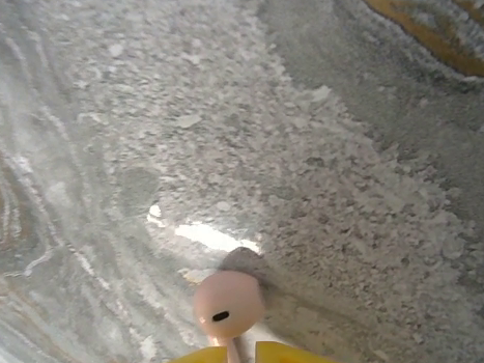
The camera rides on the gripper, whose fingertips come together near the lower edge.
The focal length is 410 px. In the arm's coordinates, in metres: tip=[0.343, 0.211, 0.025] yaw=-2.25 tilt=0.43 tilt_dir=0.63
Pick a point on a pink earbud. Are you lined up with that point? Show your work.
Pink earbud: at (228, 315)
Spot straight below the gripper: (257, 336)
Gap right in the picture ≈ -0.003 m
Gap up in the picture ≈ 0.012 m
Picture right, in the arm's axes = (cos(yaw), sin(yaw)) = (cos(-2.25), sin(-2.25)) = (-0.628, -0.778)
Picture up, in the arm's axes = (-sin(yaw), cos(yaw)) = (0.778, -0.628)
Move = gap right × picture right + gap up × picture up = -0.003 × (-0.628, -0.778) + 0.012 × (0.778, -0.628) = (0.011, -0.005) m
New position = tip + move = (0.343, 0.211) + (0.011, -0.005) = (0.354, 0.206) m
Length of the move = √(0.011² + (-0.005)²) = 0.012 m
Lined up (within 0.02 m)? 0.012 < 0.02, so yes
